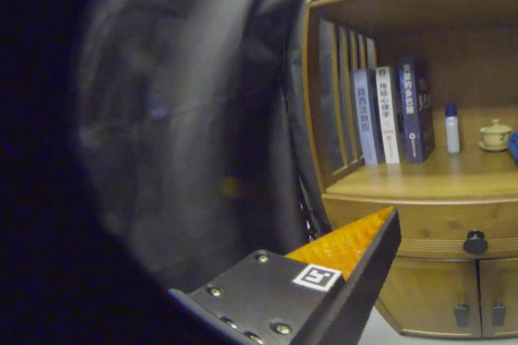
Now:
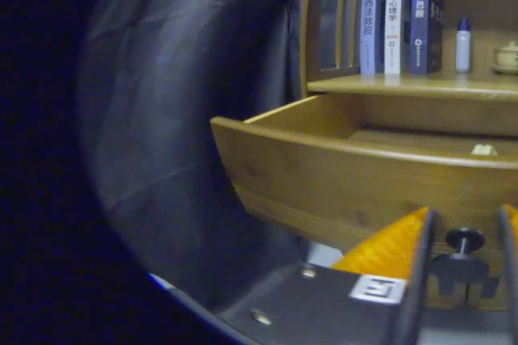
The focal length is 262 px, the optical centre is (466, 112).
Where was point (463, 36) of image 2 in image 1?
[451, 122]
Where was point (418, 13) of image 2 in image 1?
[408, 110]
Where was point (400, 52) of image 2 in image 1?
[397, 144]
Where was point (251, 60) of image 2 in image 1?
[258, 143]
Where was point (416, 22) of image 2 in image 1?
[408, 118]
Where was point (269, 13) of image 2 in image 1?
[267, 97]
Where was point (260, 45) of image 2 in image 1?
[263, 128]
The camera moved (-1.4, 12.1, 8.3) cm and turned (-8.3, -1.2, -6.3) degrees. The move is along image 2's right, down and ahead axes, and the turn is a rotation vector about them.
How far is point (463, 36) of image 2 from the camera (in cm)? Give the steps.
In image 1: (451, 122)
Lens distortion: too large to triangulate
Estimated depth ≈ 55.6 cm
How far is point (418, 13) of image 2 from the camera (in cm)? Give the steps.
In image 1: (408, 110)
Lens distortion: too large to triangulate
Estimated depth ≈ 48.5 cm
